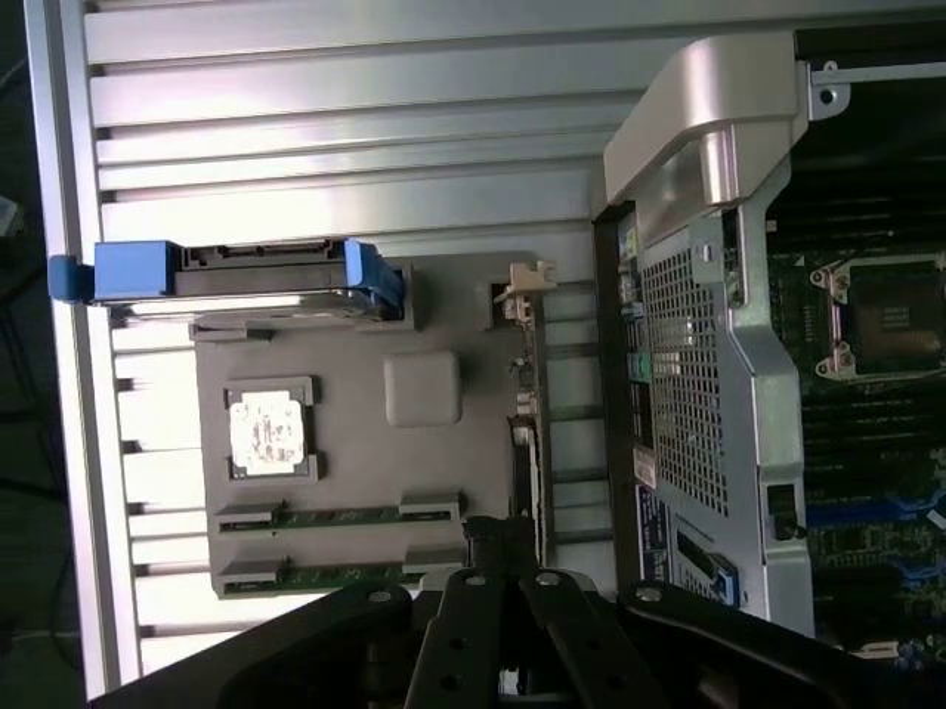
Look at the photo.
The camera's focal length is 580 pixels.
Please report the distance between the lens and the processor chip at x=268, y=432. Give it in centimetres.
34.8 cm.
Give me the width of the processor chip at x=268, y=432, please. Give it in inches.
1.8 in.
